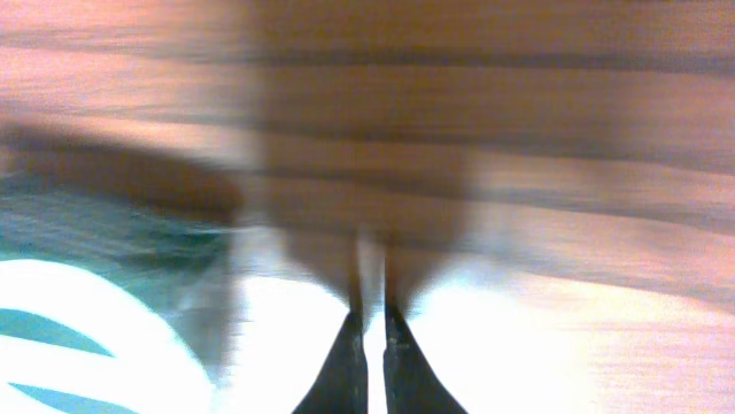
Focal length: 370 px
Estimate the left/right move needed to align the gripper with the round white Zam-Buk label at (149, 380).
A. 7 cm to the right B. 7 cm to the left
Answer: B
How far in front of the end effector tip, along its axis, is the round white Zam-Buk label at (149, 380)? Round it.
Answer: 1 cm
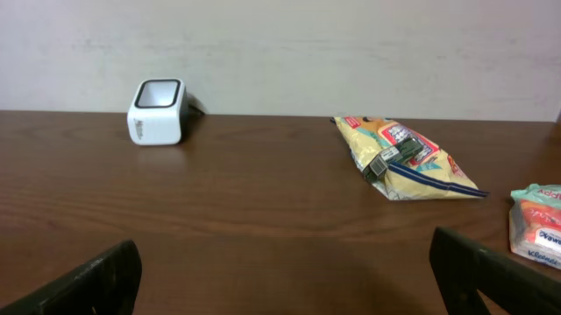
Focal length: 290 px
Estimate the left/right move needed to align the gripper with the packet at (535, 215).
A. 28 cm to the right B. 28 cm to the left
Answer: A
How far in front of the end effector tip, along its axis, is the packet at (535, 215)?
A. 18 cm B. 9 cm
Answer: A
